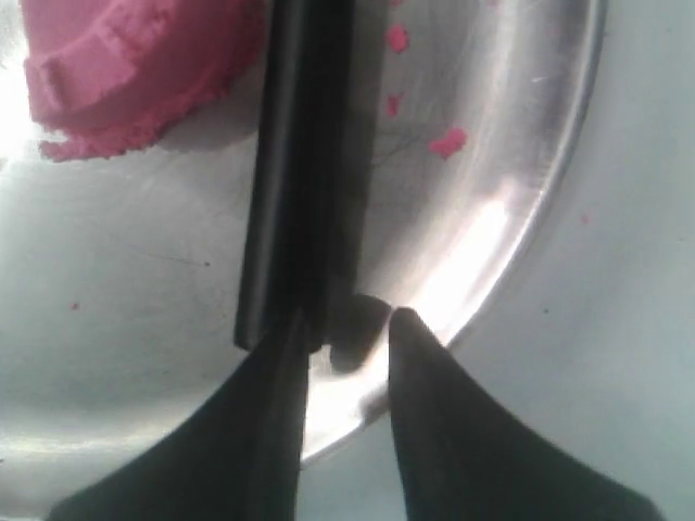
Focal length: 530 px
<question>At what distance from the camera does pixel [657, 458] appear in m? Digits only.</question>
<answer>0.146</answer>
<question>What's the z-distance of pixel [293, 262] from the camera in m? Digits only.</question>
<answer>0.128</answer>
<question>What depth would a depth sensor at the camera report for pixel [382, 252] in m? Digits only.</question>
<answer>0.137</answer>
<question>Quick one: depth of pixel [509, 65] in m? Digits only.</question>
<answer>0.132</answer>
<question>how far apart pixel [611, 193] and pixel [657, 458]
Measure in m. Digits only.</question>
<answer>0.073</answer>
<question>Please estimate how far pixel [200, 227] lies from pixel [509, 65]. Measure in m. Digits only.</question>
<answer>0.086</answer>
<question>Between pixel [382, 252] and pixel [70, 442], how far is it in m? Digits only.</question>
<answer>0.097</answer>
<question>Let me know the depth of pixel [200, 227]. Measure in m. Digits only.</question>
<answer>0.135</answer>
